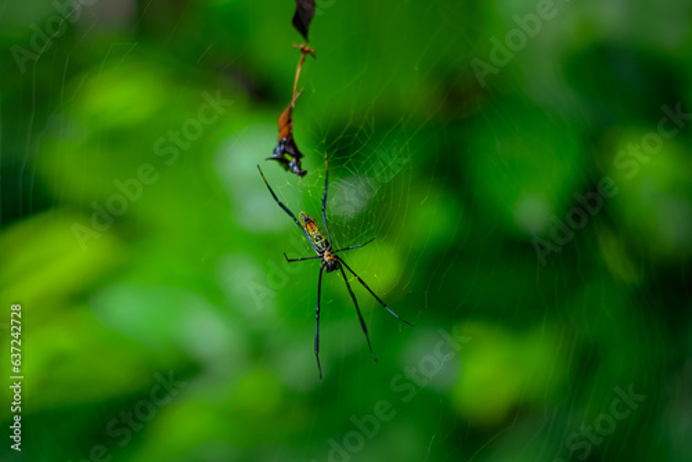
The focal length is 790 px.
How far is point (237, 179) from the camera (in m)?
0.56
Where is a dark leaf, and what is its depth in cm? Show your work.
Location: (288, 143)
Edges: (289, 170), (296, 94)
Size in pixels = √((296 - 289)² + (170 - 94)²) = 76 px
True size ≈ 3.6 cm
Depth = focal length · true size / size in pixels = 790 · 3.6 / 76 = 37.4 cm
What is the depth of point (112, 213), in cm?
55.1
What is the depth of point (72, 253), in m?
0.55
